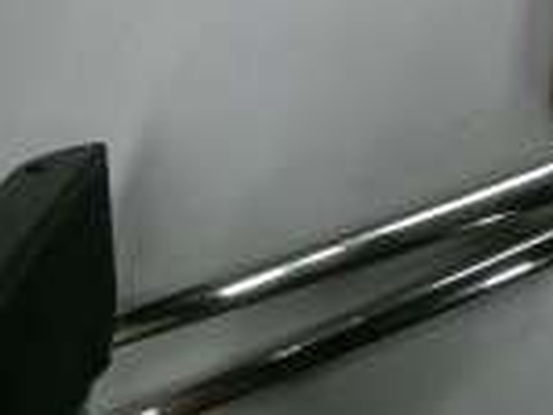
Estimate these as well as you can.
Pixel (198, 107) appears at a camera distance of 11.1cm.
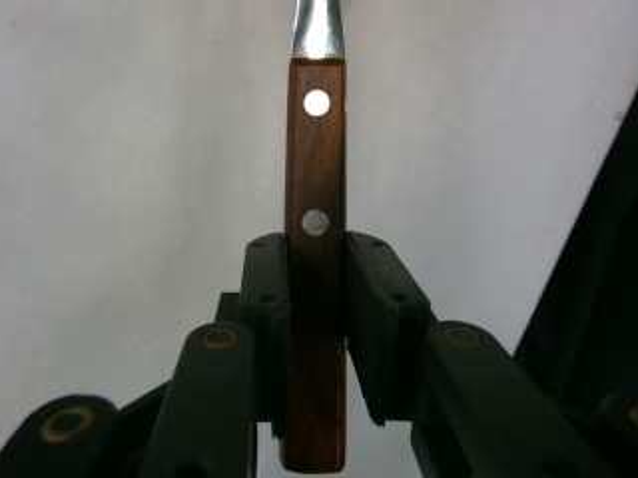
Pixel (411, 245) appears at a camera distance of 15.2cm.
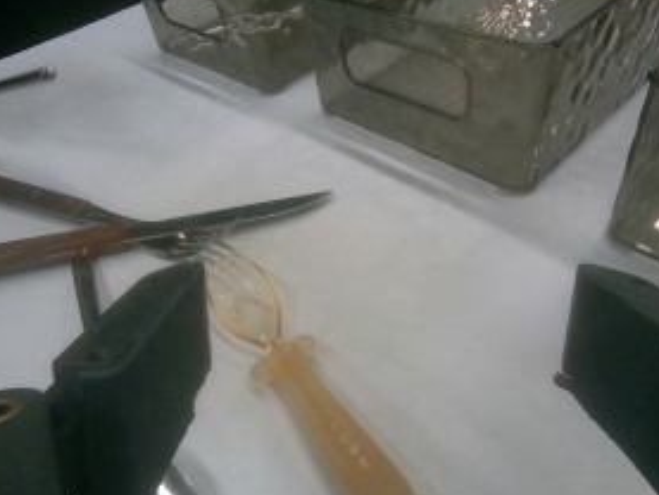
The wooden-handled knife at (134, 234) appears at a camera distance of 26.4cm.
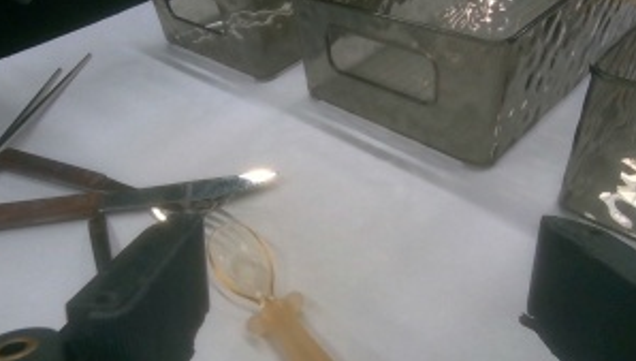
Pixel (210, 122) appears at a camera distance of 34.1cm.
